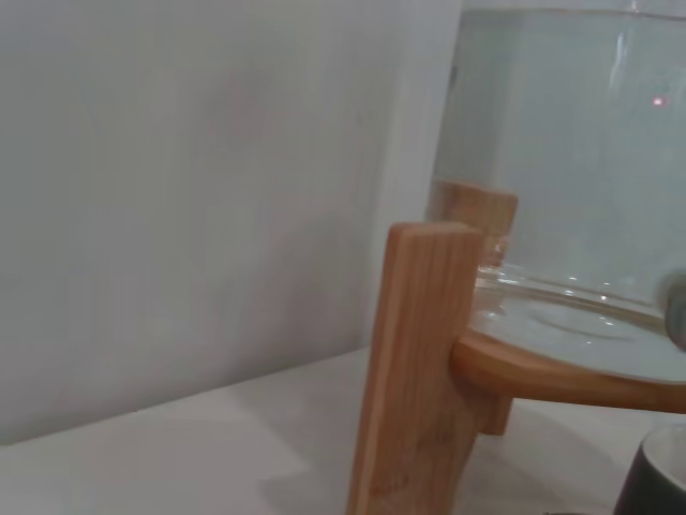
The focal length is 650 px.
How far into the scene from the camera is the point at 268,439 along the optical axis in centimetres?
34.9

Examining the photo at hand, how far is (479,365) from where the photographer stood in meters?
0.233

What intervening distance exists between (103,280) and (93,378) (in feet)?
0.181

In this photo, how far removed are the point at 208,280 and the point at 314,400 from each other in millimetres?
97

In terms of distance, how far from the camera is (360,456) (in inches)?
9.64

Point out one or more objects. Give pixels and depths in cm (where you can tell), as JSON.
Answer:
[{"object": "cup", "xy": [654, 476]}, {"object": "jug", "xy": [568, 161]}, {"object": "stand leg", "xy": [413, 370], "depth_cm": 23.6}]

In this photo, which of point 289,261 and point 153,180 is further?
point 289,261

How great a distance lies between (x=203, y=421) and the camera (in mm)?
358

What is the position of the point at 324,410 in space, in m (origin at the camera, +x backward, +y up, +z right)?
(-0.386, -0.089, -0.007)

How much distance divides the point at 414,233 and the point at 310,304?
231 millimetres

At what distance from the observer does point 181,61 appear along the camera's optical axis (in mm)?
325

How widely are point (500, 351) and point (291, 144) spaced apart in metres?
0.204

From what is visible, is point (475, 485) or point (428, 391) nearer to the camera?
point (428, 391)

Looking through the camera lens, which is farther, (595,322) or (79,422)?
(79,422)

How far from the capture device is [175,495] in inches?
11.72

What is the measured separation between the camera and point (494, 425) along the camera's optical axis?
38.0 cm

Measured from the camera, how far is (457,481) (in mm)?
267

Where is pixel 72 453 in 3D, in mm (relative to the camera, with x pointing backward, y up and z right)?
(-316, -93, -126)
